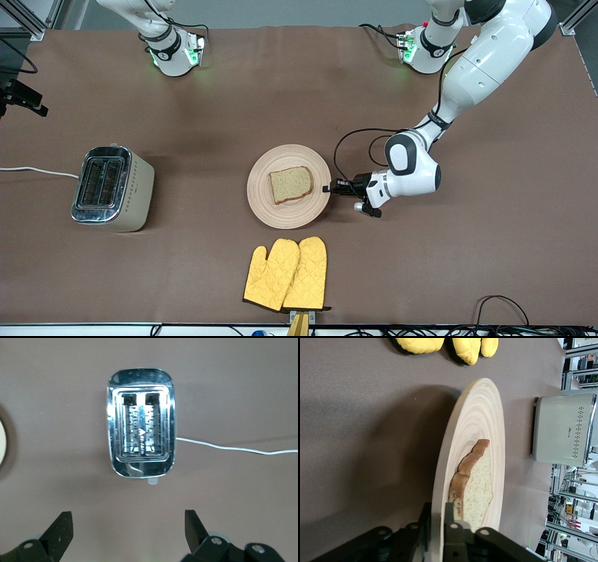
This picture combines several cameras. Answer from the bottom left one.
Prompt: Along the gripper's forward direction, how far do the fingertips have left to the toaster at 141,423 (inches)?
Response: 10.8 in

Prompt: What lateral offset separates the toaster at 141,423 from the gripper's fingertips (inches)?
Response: right 0.5 in

